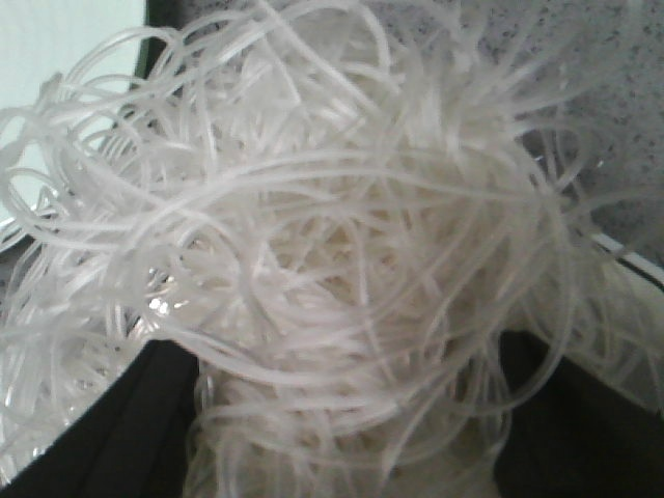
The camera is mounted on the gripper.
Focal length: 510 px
Query: Would you say the spot at (73, 72) or the spot at (426, 75) is farther from the camera? Use a full sentence.
Result: Between the spot at (426, 75) and the spot at (73, 72), the one that lies farther from the camera is the spot at (73, 72).
Query: From where this photo was taken, how far away is the spot at (300, 425)? Measure in inches. Use a full sentence.
Result: The camera sees the spot at (300, 425) at a depth of 3.6 in.
Query: Depth estimate for the spot at (332, 103), please. Measure in inches. Use a full sentence.
Result: The z-distance from the camera to the spot at (332, 103) is 4.7 in.
Query: 5 in: is the spot at (271, 480) farther than that from the camera?
Result: No.
Query: In the actual world, the spot at (481, 398) is how far from the spot at (73, 72)? Measure in inches. Use a full sentence.
Result: The distance from the spot at (481, 398) to the spot at (73, 72) is 7.4 in.
Query: I'd like to know which is nearer the camera: the spot at (104, 185) or the spot at (481, 398). Use a full sentence.
Result: Between the spot at (104, 185) and the spot at (481, 398), the one closer to the camera is the spot at (481, 398).
Query: Roughly how far is the spot at (271, 480) from the spot at (426, 75) in the actual scene? Measure in inches. Use a full sentence.
Result: The actual distance between the spot at (271, 480) and the spot at (426, 75) is close to 3.7 in.
